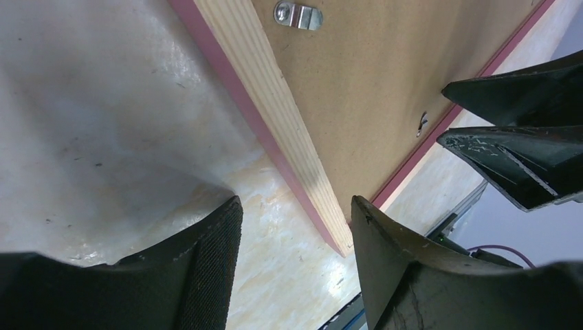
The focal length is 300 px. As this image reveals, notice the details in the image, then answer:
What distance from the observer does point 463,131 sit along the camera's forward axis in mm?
200

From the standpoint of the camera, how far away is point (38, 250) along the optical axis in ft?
0.317

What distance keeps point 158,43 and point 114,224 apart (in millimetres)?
68

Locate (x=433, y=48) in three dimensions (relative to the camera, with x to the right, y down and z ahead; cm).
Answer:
(9.4, -8.0, 20.3)

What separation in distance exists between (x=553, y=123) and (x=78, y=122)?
29.6cm

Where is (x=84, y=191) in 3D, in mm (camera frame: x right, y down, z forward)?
(-71, 9, 98)

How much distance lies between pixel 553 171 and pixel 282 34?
0.197m

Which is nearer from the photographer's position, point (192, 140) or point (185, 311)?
point (185, 311)

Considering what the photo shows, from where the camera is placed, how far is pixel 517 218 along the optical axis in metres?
0.731

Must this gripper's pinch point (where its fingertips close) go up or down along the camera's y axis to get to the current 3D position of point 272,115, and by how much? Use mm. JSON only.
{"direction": "up", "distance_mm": 39}

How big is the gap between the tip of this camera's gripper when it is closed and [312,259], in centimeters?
11.6

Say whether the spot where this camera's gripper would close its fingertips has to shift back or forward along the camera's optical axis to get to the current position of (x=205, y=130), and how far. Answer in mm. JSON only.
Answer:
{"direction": "back", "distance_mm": 30}

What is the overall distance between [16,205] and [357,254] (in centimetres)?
12.2

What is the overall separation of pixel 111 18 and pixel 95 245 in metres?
0.080

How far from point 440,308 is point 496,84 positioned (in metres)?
0.219

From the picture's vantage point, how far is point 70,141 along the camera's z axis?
8.8 centimetres

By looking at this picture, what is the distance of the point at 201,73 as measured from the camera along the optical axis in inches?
4.19

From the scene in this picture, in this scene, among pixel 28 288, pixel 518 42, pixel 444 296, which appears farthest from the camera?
pixel 518 42

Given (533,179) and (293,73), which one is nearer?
(293,73)

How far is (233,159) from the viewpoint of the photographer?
0.446 ft

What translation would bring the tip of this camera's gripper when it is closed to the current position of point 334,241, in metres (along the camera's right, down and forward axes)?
(0.027, 0.036, 0.065)

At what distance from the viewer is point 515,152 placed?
193mm

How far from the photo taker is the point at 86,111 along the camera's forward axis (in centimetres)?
8.7

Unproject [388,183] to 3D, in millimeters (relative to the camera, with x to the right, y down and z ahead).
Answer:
(79, 16, 257)

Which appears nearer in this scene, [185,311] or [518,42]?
[185,311]

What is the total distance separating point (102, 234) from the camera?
10.9 cm

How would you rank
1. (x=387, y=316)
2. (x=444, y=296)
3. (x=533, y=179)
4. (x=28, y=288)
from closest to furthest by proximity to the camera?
(x=28, y=288), (x=444, y=296), (x=387, y=316), (x=533, y=179)
